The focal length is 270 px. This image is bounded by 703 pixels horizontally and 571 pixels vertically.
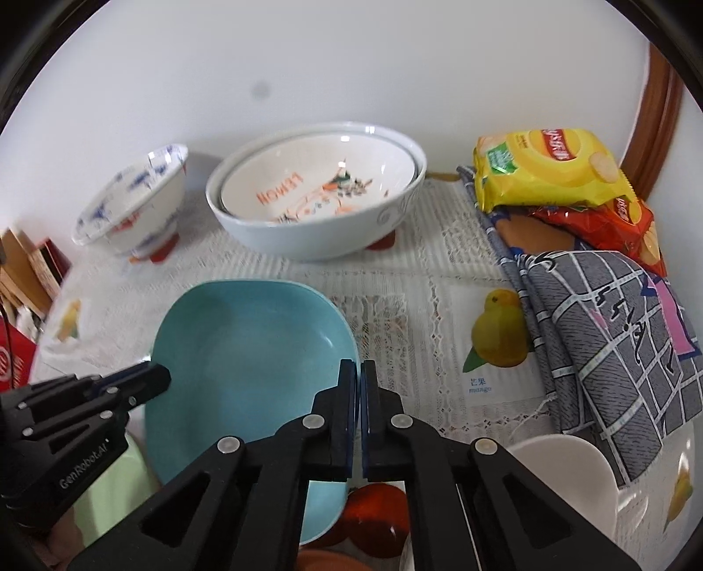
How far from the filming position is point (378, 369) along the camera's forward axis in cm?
17.3

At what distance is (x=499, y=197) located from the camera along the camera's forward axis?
22.4cm

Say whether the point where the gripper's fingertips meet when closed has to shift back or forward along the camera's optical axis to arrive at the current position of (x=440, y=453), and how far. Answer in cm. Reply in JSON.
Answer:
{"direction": "back", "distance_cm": 6.7}

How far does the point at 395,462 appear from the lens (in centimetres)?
6.5

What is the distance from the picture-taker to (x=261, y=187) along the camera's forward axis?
25.8 centimetres

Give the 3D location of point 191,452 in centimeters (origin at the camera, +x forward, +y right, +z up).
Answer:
(12.4, -10.1, -9.4)

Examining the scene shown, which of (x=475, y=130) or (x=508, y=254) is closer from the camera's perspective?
(x=508, y=254)

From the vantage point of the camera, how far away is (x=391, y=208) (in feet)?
0.566

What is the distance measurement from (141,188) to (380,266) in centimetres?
35.3

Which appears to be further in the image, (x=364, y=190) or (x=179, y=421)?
(x=364, y=190)

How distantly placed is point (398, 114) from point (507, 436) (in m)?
0.341

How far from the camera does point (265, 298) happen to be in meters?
0.152

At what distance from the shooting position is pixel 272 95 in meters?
0.242

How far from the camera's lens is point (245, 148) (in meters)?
0.240

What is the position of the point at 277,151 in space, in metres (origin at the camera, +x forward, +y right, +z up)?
(0.260, -0.089, 0.165)

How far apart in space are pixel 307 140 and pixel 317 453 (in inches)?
11.93

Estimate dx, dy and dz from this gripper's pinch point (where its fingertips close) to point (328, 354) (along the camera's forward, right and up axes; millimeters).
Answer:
(16, -17, 7)

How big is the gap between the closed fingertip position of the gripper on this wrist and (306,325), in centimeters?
4.3

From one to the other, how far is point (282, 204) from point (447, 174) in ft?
0.699

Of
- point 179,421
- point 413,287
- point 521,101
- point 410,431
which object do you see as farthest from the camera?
point 521,101

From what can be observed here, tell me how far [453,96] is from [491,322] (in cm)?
26.9

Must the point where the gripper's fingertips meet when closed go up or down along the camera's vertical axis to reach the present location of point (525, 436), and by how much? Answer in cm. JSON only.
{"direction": "down", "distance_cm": 5.5}

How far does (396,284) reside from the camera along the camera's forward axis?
0.208 m

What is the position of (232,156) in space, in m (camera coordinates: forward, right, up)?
(0.229, -0.129, 0.148)

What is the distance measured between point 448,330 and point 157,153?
410 mm

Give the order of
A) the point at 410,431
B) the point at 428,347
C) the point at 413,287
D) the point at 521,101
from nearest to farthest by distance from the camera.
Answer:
the point at 410,431 → the point at 428,347 → the point at 413,287 → the point at 521,101

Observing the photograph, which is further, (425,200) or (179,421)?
(425,200)
